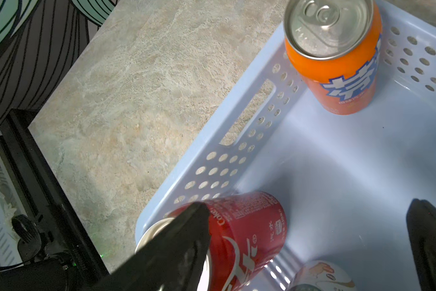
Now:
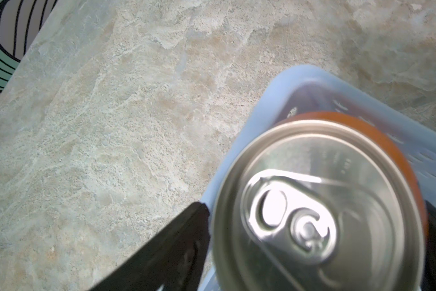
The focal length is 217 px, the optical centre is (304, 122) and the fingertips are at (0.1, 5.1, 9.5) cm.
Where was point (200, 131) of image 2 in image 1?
[248, 50]
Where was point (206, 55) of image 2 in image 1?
out of view
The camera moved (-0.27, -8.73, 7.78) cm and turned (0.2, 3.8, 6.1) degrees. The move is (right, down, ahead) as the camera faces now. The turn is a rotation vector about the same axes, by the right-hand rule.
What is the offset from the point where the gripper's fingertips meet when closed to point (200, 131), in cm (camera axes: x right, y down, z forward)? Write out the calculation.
Match in image 1: (248, 50)
Lens distortion: small, but non-square pixels can throw off triangulation
Depth by eye ≈ 20.2 cm
Right of the camera = (x - centre x) · depth / focal length = (200 - 304) · 20.2 / 217 = -9.7 cm
Down from the camera = (y - centre y) · depth / focal length = (131 - 122) · 20.2 / 217 = 0.8 cm
From the fingertips = (right, down, depth) - fingertips = (-9.7, 0.8, 20.2) - (0.1, 5.1, 9.5) = (-9.8, -4.3, 10.7) cm
Between the fingers? no
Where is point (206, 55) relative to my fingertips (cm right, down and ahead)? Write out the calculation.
Match in image 1: out of view, so can't triangulate
Depth by eye ≈ 22.0 cm
Right of the camera ≈ -9.9 cm
Down from the camera ≈ -6.3 cm
From the fingertips = (right, down, depth) - fingertips = (-9.9, -6.3, 22.0) - (0.1, 5.1, 9.5) = (-10.0, -11.4, 12.5) cm
Between the fingers? no
